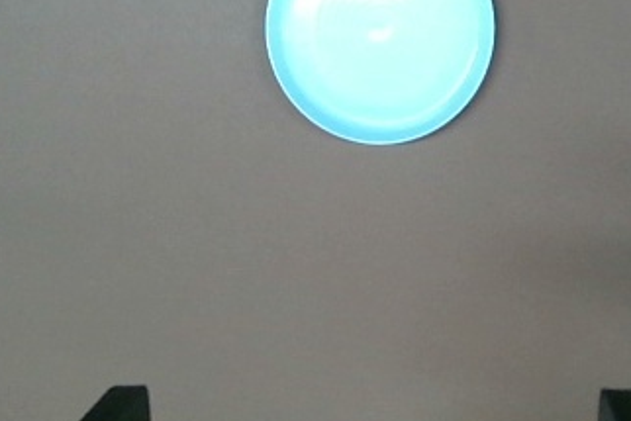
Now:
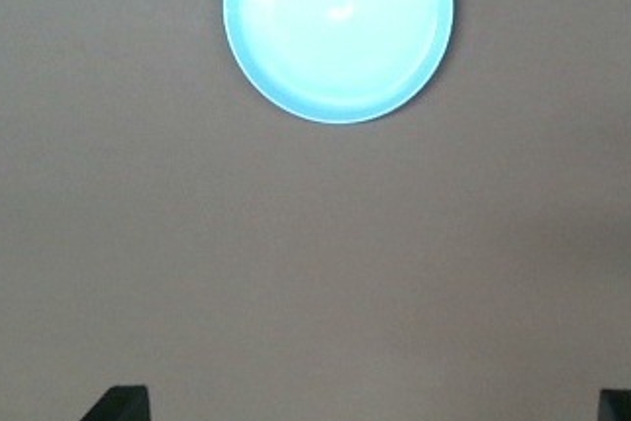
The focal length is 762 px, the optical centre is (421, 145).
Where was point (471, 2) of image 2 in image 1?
[512, 29]
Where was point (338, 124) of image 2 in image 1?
[374, 144]
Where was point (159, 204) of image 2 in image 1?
[192, 216]
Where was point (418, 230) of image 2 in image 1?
[449, 252]
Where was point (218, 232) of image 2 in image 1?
[249, 246]
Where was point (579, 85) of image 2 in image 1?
[615, 114]
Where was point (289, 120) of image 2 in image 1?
[325, 138]
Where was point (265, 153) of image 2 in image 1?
[300, 170]
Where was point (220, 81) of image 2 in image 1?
[259, 96]
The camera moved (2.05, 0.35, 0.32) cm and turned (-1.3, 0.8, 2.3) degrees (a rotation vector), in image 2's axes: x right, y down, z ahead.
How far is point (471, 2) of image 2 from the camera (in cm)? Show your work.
Same point in image 1: (512, 29)
Lens distortion: small
Without the rotation = (512, 29) rotated by (1.3, -0.8, -2.3) degrees = (496, 8)
Shift in x = 496 − 471 = 25 px
Pixels from centre = 496 − 421 = 75 px
Depth = (focal length × move right − pixels from centre × move ahead) / shift = (762 × 2.05 − 75 × 0.32) / 25 = (1562.1 − 24) / 25 = 1538.1 / 25 = 61.5 cm
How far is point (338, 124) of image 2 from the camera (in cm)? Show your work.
Same point in image 1: (374, 144)
Lens distortion: small
Without the rotation = (374, 144) rotated by (1.3, -0.8, -2.3) degrees = (363, 129)
Shift in x = 363 − 338 = 25 px
Pixels from centre = 363 − 421 = -58 px
Depth = (focal length × move right − pixels from centre × move ahead) / shift = (762 × 2.05 − (-58) × 0.32) / 25 = (1562.1 − (-18.56)) / 25 = 1580.66 / 25 = 63.2 cm
